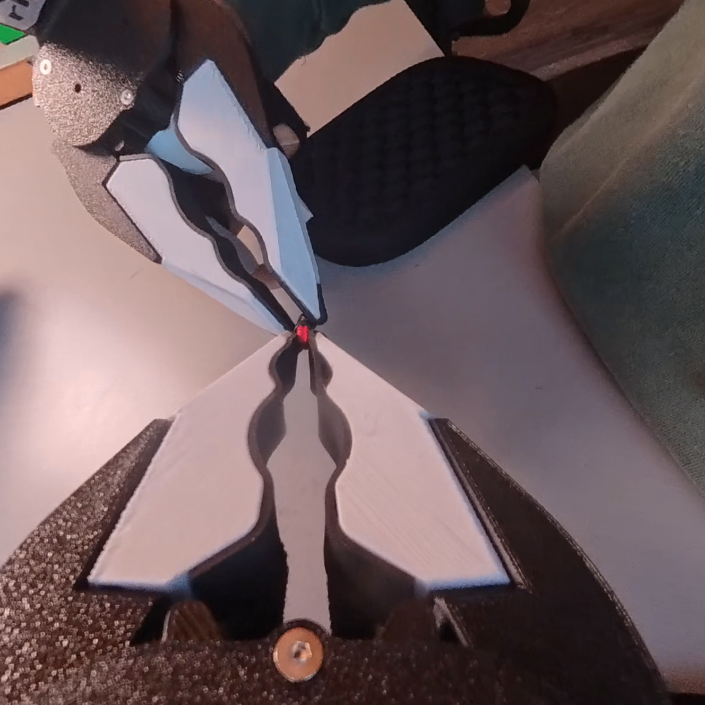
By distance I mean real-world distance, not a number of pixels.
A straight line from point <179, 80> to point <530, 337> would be 19.0 cm long.
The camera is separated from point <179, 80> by 17.2 cm.
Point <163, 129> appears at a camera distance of 18.4 cm.
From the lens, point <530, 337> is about 21.9 cm away.
